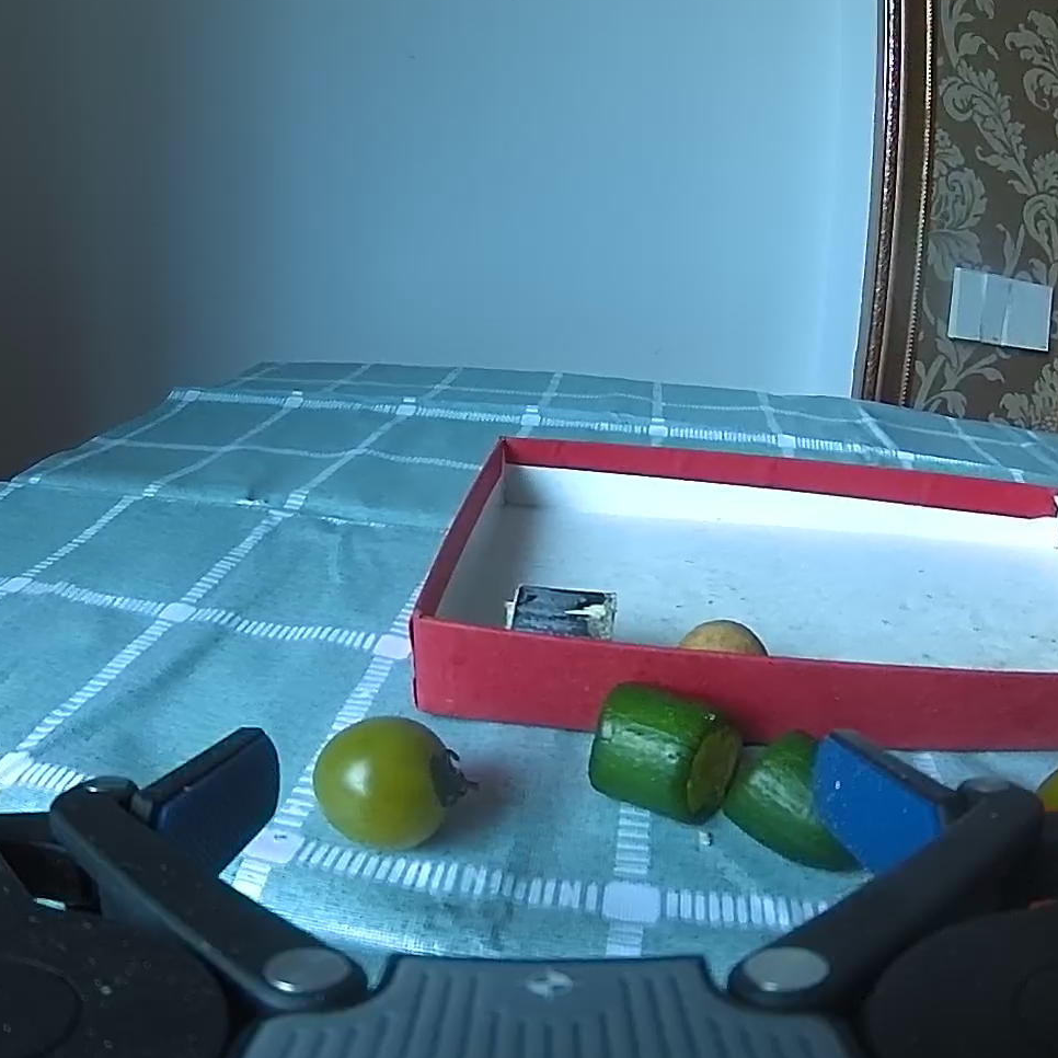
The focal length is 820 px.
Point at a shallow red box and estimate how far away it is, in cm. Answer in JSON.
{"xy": [964, 582], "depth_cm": 34.8}
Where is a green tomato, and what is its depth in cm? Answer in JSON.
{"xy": [386, 780], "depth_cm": 18.1}
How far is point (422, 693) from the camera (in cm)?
24.0
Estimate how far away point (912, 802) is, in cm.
10.3
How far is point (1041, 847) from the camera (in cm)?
8.2
